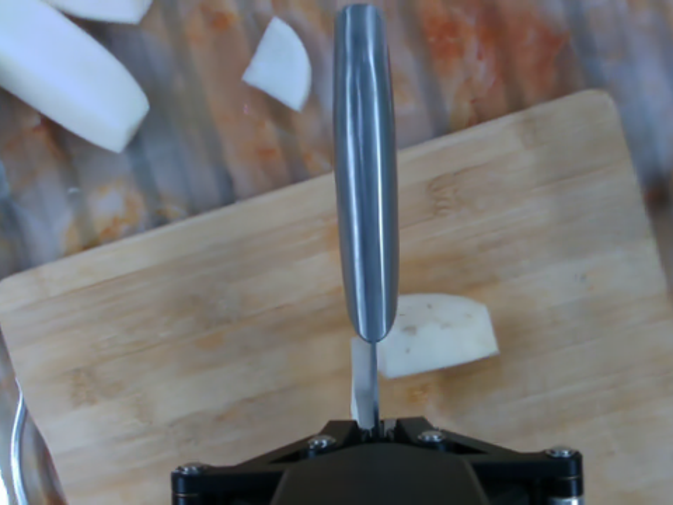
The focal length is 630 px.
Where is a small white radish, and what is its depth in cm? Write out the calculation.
Location: (279, 70)
Edges: (271, 94), (299, 38)
Apparent span = √((299 - 271)² + (94 - 38)²) = 63 px
Physical span ≈ 3.2 cm
Distance from the camera = focal length × physical span / apparent span = 630 × 3.2 / 63 = 32.0 cm
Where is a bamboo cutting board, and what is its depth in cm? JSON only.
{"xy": [178, 330], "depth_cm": 33.1}
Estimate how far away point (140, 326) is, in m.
0.33
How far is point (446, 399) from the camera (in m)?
0.33
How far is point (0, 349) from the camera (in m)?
0.35
